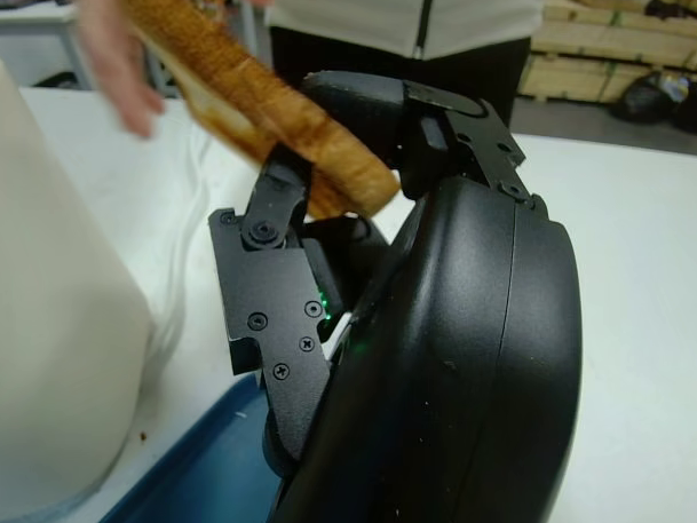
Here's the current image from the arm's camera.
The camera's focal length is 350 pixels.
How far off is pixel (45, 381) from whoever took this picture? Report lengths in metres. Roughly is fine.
About 0.12 m.
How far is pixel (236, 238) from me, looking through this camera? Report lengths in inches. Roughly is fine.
Depth: 3 in.
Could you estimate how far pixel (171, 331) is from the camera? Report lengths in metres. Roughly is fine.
It's roughly 0.22 m from the lens.
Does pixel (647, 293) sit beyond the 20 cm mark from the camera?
Yep.
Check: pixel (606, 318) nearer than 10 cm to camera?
Nope.
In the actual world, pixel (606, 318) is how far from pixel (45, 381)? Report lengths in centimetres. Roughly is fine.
About 30 cm apart.
